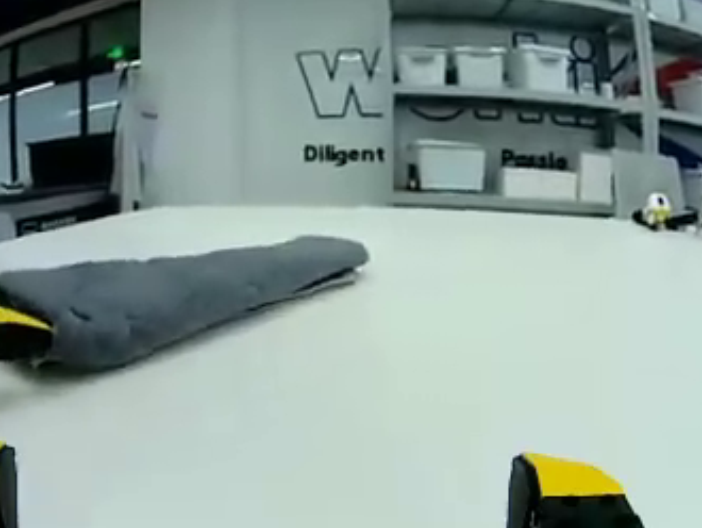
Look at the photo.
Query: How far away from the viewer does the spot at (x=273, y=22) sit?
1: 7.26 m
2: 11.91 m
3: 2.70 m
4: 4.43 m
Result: 3
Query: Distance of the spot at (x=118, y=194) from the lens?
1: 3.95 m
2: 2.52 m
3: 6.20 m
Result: 2
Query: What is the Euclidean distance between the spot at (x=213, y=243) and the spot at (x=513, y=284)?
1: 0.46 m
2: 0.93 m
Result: 1
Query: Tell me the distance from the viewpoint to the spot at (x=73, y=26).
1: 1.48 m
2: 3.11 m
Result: 2
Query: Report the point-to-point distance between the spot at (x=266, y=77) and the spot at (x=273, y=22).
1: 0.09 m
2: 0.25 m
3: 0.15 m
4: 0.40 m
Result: 4
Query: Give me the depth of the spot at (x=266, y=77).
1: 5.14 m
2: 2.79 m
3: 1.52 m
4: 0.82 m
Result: 2
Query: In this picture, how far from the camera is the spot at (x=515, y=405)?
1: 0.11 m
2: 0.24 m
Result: 2
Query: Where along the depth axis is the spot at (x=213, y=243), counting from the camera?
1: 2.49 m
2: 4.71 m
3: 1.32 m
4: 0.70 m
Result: 4
